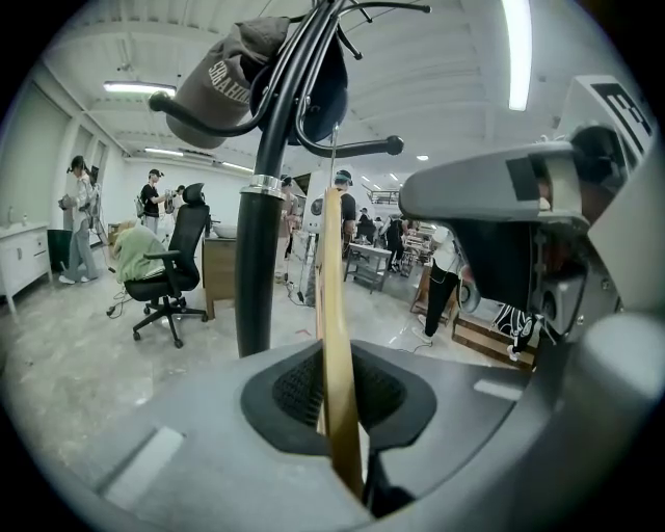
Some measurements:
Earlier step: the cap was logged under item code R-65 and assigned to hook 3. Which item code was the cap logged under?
R-65

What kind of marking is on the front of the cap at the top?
It has light-coloured lettering across the front.

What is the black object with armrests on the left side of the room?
It is an office chair on wheels.

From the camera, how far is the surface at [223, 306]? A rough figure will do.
About 147 centimetres

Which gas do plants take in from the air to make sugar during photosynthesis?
Carbon dioxide

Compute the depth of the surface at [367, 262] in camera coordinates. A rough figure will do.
About 317 centimetres

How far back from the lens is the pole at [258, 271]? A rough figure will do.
About 17 centimetres

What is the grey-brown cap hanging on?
A black coat rack

